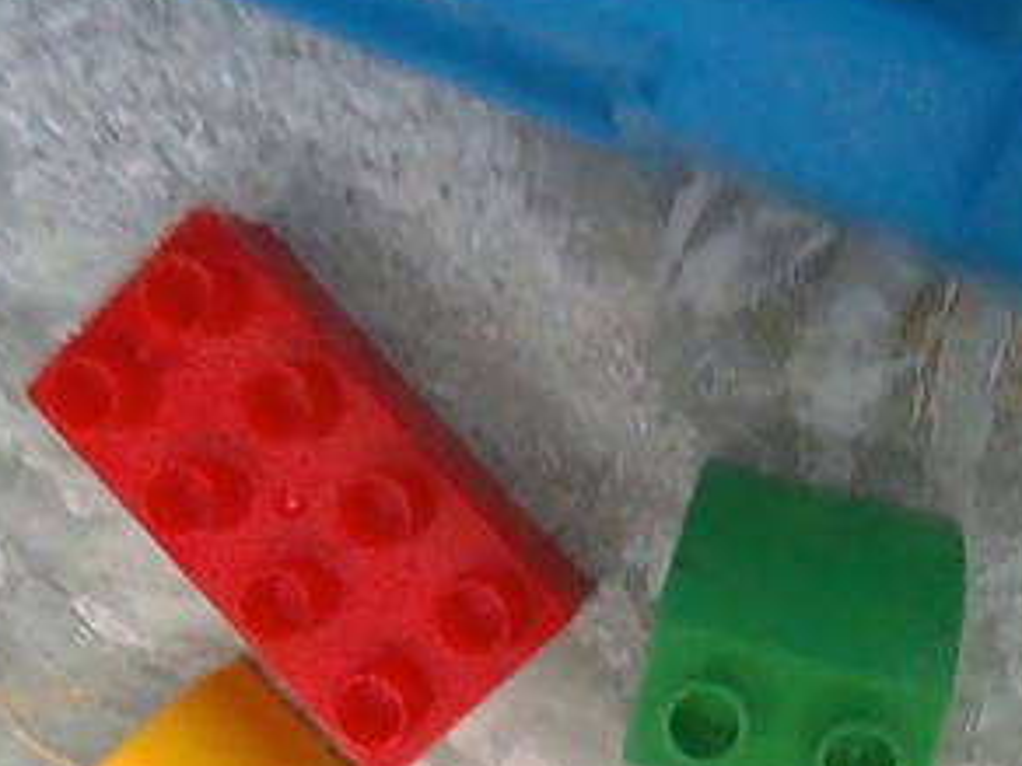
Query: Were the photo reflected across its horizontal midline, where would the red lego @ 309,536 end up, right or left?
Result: left
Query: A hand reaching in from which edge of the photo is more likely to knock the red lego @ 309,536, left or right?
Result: left
